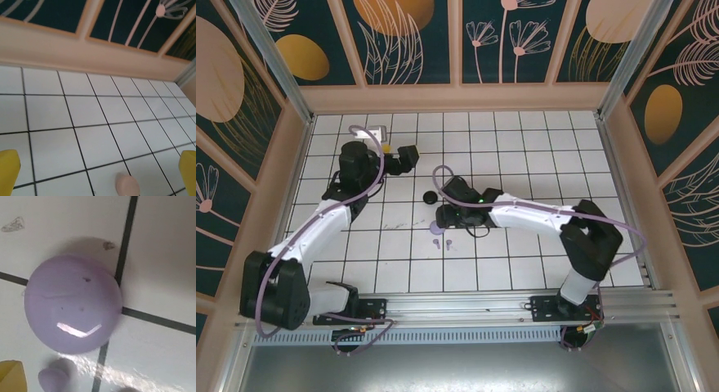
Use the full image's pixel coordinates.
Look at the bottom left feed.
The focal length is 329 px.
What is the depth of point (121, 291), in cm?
16.5
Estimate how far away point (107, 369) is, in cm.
17.0
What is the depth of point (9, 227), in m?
0.18
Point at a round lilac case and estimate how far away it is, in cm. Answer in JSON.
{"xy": [74, 304], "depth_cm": 15.0}
